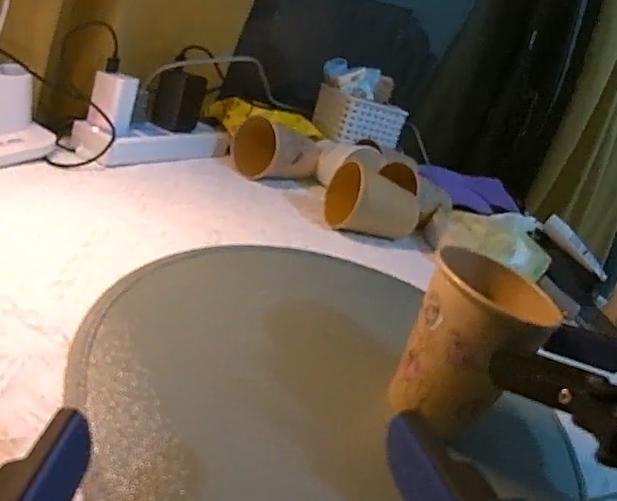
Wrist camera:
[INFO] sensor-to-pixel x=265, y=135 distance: 51.8 centimeters
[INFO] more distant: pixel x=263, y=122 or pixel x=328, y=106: pixel x=328, y=106
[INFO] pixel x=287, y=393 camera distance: 22.1 centimeters
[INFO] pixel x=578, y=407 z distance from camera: 14.6 centimeters
